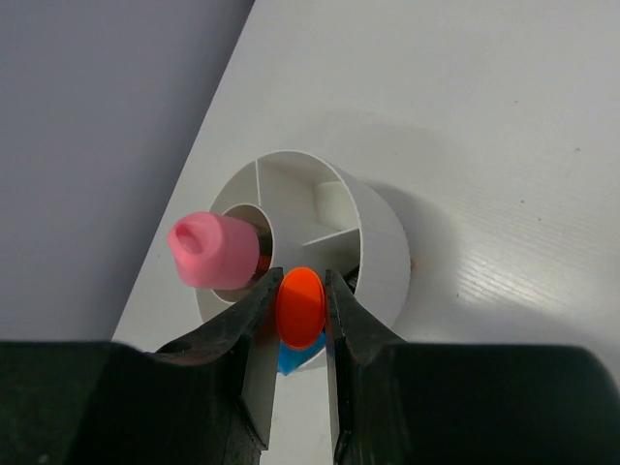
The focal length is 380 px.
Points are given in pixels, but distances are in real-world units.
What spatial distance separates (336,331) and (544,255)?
0.203 m

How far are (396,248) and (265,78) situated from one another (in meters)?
0.283

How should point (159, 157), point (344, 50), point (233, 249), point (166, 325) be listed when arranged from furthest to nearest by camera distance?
point (159, 157)
point (166, 325)
point (344, 50)
point (233, 249)

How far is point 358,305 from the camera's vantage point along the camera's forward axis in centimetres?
10.3

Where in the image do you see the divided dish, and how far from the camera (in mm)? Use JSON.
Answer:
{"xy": [383, 228], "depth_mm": 234}

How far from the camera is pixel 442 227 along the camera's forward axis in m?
0.279

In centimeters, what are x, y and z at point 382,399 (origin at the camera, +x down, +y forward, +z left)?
(1.4, 3.1, -0.5)

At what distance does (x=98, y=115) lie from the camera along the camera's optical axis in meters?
0.447

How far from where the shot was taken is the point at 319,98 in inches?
14.77

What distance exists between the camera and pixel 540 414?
0.031 meters

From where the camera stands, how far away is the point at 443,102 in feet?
0.974

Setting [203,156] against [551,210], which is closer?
[551,210]

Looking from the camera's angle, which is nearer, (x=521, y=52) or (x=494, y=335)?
(x=494, y=335)

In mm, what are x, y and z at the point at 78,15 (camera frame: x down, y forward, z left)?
(-227, 399, 254)

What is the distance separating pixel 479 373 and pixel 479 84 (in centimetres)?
29.7

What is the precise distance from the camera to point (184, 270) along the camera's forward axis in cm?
20.2

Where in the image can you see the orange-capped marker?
[299, 308]

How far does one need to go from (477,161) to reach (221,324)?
9.48 inches

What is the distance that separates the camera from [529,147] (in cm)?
25.4

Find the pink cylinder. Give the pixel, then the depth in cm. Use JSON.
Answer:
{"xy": [211, 252], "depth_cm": 19.5}
